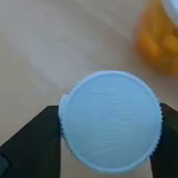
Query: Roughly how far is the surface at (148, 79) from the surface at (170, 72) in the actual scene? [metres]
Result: 0.011 m
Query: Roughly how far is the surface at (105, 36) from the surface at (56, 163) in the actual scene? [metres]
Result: 0.088 m
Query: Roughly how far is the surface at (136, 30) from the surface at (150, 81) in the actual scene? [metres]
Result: 0.025 m
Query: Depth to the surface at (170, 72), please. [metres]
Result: 0.168 m
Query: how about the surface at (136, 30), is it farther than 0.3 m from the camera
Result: No
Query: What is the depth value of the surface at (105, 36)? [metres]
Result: 0.172 m
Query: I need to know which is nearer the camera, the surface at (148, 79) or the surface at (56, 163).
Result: The surface at (56, 163)
